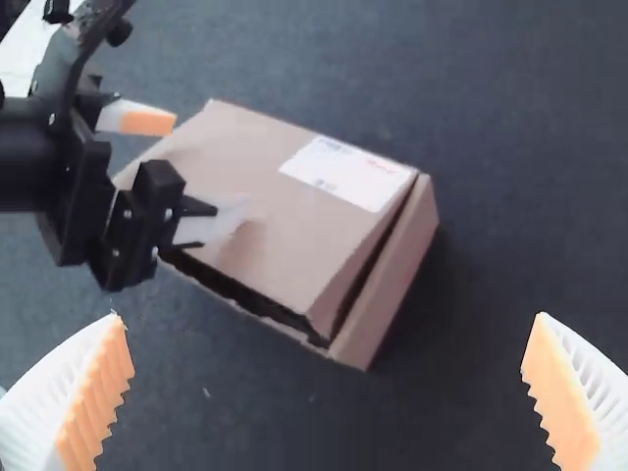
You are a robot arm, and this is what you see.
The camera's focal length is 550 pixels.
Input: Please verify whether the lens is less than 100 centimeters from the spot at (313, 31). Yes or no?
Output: yes
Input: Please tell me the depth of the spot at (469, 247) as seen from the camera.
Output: about 39.2 centimeters
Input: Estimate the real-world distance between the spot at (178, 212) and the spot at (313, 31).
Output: about 32.7 centimeters
